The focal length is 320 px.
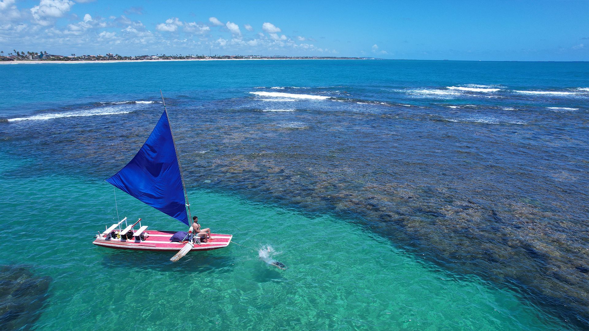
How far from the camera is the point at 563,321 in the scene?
14883mm

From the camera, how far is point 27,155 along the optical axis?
3500 cm

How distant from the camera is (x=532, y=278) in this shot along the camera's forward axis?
57.2 ft

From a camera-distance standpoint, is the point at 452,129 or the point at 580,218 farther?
the point at 452,129

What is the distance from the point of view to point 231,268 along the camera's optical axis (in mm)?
18328

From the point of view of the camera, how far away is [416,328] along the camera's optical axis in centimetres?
1462

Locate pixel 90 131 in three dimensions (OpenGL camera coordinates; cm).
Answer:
(-2895, 489, -4531)

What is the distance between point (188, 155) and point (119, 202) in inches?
438

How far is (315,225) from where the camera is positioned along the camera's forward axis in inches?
890

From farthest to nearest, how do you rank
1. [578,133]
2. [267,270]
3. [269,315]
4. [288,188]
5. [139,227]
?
1. [578,133]
2. [288,188]
3. [139,227]
4. [267,270]
5. [269,315]

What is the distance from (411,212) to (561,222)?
401 inches

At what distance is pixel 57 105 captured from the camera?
65250mm

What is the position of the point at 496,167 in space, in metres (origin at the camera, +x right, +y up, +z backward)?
(20.61, -0.23, -32.66)

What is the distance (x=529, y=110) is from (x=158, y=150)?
6998 cm

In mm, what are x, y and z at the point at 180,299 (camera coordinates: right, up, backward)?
(-5699, -6745, -16047)

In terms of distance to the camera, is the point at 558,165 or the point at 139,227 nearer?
the point at 139,227

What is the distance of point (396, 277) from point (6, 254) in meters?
22.7

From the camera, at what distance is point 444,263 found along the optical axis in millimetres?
18781

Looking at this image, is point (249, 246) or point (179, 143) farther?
point (179, 143)

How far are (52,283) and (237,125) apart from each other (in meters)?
35.5

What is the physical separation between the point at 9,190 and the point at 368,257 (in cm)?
2946

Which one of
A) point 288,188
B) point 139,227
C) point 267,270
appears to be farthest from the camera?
point 288,188

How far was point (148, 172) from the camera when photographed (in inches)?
730
